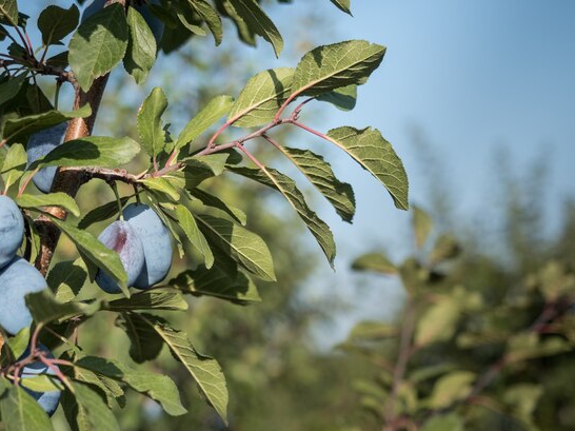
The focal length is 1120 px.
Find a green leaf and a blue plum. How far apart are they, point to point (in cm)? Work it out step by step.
Green leaf: pixel (295, 202), depth ≈ 60.4 cm
Blue plum: pixel (151, 243), depth ≈ 59.5 cm
Offset in the image plane ≈ 8.0 cm
Depth offset = 60.4 − 59.5 = 0.9 cm
Distance = √(offset in the image plane² + depth offset²) = √(8.0² + 0.9²) = 8.1 cm
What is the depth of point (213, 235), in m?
0.625
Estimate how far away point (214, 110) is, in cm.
62.2
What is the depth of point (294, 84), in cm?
59.9
